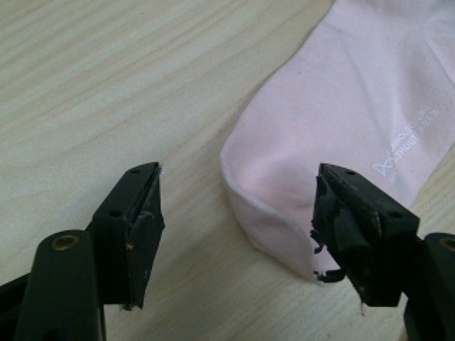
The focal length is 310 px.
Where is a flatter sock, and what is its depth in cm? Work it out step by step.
Pixel: (363, 108)
Endpoints: (296, 55), (430, 172)
Size in pixels = √((430 - 296)² + (172 - 55)²) = 178 px
Actual size ≈ 8.1 cm
Distance = focal length × actual size / size in pixels = 310 × 8.1 / 178 = 14.1 cm
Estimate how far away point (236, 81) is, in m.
0.141
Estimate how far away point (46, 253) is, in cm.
6.3
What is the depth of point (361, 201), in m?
0.075
